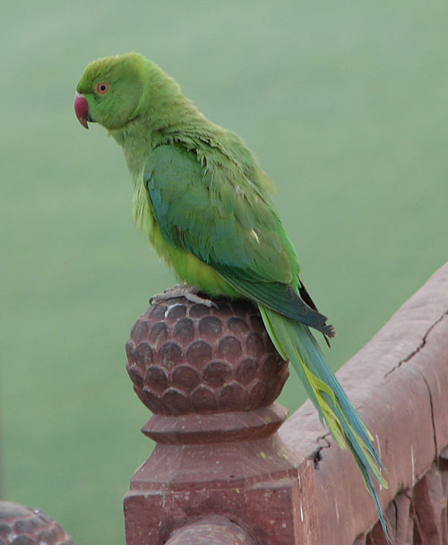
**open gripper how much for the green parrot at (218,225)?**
3.8 in

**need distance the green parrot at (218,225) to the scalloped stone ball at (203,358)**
9.3 in

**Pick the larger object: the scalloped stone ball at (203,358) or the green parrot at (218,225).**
the green parrot

